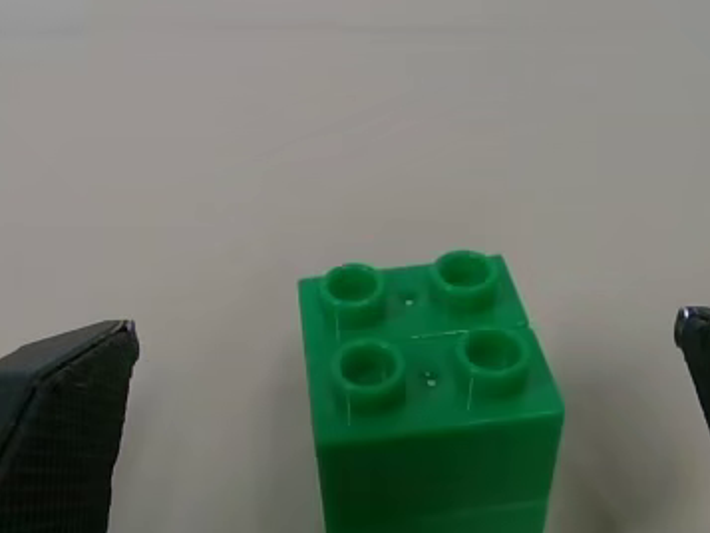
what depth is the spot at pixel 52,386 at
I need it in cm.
roughly 7.4 cm
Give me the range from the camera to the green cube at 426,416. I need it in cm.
roughly 10.0 cm
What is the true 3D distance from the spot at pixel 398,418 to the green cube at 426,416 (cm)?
roughly 0.4 cm
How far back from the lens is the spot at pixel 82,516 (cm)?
roughly 7.8 cm
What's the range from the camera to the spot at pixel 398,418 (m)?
roughly 0.100 m
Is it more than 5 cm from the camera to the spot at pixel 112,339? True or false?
true
